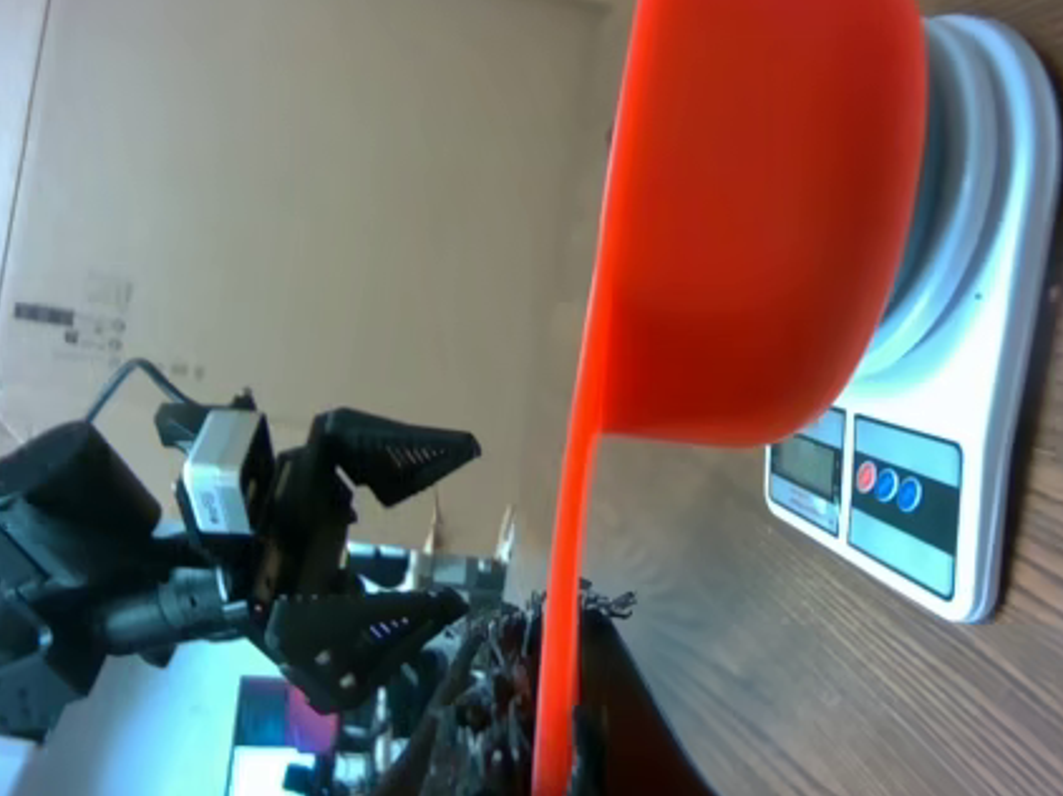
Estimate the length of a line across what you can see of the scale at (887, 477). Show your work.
True size ≈ 21.0 cm
Opposite edges: (874, 575), (959, 17)
Apparent size = √((959 − 874)² + (575 − 17)²) = 564 px
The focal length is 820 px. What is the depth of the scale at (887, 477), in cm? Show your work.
Depth = focal length × true size / apparent size = 820 × 21.0 / 564 = 30.5 cm
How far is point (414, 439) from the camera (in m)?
0.434
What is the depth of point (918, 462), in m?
0.295
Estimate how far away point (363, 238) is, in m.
1.050
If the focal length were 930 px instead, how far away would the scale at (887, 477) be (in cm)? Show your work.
Depth = focal length × true size / apparent size = 930 × 21.0 / 564 = 34.6 cm
